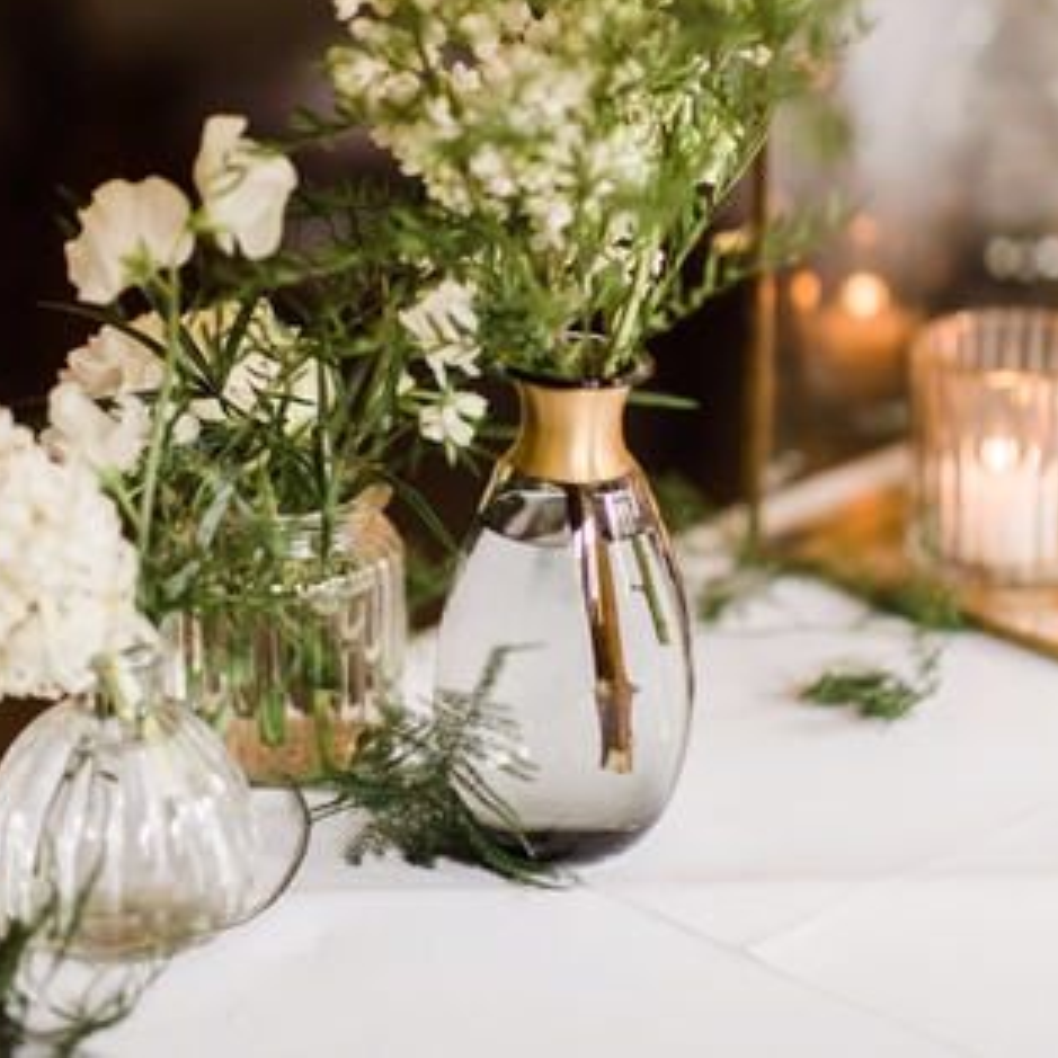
Could you check which is nearer to the camera, the glass votive holder located at <1002, 447> or the floral arrangement located at <572, 79>? Use a full sentence.

Of the floral arrangement located at <572, 79> and the glass votive holder located at <1002, 447>, the one nearer the lens is the floral arrangement.

What is the distance between the camera and the clear glass vase located at <576, 627> (millimetres)? Use a full sentence.

Looking through the camera, the clear glass vase located at <576, 627> is about 969 mm away.

What distance is the fern sprig located at <437, 789> from the camera at (millimetres)? Use a full sentence.

Seen from the camera, the fern sprig located at <437, 789> lies at a depth of 998 mm.

Does the surface at <485, 647> or the surface at <32, 59> sit farther from the camera? Use a full sentence.

Of the surface at <485, 647> and the surface at <32, 59>, the one with the larger depth is the surface at <32, 59>.

